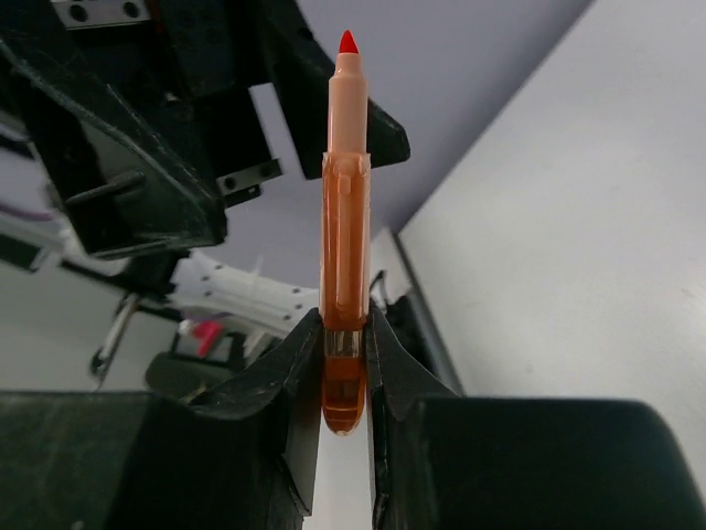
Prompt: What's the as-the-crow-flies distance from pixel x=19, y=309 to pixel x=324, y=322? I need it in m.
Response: I'd say 3.070 m.

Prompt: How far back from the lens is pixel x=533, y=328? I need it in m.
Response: Its depth is about 0.472 m.

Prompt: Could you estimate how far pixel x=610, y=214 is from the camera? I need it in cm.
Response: About 45.2 cm from the camera.

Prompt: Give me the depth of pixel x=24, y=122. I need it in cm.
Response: It's about 15.1 cm away.

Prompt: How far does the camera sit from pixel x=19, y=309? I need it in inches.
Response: I'd say 97.0 in.

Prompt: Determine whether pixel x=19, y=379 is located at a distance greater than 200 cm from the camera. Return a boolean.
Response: True

